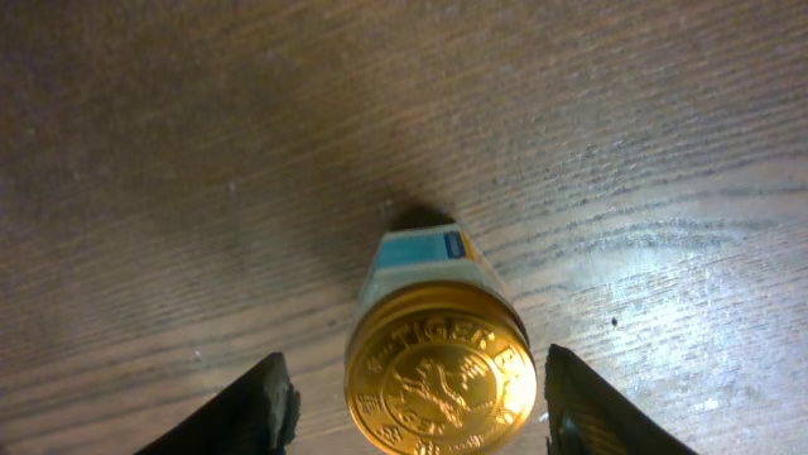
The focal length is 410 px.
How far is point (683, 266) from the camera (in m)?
0.126
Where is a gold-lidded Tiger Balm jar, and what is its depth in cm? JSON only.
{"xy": [438, 360], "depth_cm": 7.7}
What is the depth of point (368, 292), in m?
0.094
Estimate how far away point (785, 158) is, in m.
0.115
